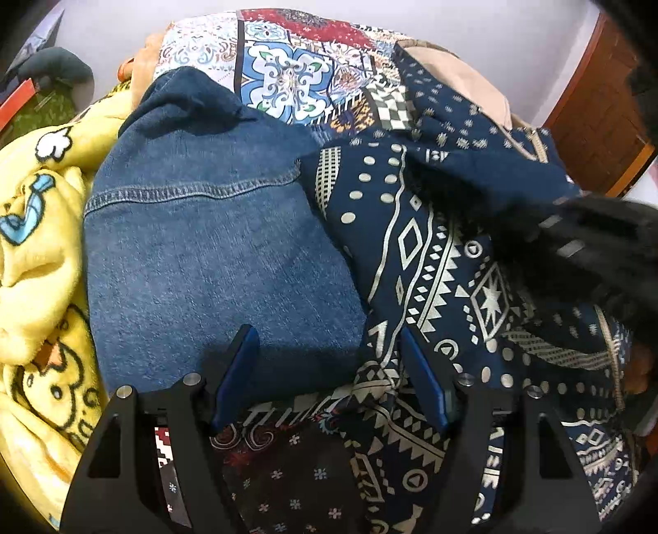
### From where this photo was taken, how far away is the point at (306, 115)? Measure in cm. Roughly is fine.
26

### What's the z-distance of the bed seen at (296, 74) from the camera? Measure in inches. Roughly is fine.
10

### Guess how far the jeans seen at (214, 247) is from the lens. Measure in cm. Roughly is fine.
14

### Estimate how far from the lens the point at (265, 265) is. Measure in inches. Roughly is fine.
6

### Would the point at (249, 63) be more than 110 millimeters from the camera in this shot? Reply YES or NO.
YES.

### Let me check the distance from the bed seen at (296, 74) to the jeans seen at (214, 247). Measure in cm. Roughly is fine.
25

